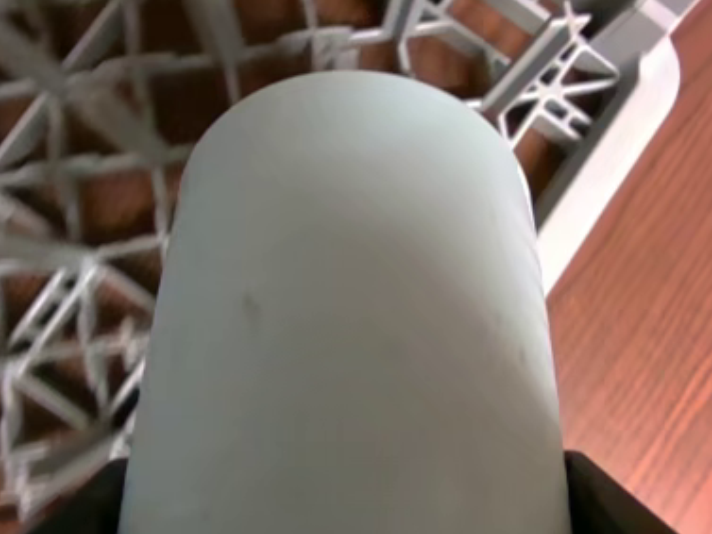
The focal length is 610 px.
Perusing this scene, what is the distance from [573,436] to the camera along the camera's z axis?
0.280m

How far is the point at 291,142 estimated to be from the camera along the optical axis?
0.090 m

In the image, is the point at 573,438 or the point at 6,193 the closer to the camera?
the point at 6,193

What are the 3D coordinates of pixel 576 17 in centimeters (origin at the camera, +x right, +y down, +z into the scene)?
(8.9, -10.1, 25.0)

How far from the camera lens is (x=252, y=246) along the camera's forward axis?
83mm

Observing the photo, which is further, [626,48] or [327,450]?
[626,48]

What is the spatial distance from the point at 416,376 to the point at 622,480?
252 mm

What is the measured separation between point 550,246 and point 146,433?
212 mm

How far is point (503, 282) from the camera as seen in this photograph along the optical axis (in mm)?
88

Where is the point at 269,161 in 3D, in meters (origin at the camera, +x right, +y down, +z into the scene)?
(-0.013, -0.015, 0.089)

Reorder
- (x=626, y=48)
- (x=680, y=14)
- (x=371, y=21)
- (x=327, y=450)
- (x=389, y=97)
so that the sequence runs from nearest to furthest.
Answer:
1. (x=327, y=450)
2. (x=389, y=97)
3. (x=680, y=14)
4. (x=626, y=48)
5. (x=371, y=21)

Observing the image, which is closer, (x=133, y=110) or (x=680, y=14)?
(x=680, y=14)

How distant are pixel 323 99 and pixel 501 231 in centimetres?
3.4

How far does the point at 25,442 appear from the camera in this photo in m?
0.248

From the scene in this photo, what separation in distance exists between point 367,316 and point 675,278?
0.852ft

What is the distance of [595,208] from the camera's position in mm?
263

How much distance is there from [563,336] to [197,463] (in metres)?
0.240

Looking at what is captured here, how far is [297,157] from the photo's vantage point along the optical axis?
0.290 ft

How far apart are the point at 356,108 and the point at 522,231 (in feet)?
0.107

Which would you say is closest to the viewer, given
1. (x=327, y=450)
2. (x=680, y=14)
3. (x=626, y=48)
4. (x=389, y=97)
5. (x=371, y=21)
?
(x=327, y=450)

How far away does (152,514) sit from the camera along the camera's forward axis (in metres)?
0.073

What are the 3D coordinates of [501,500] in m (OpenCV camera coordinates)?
(0.017, 0.028, 0.072)

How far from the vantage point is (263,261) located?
81 millimetres
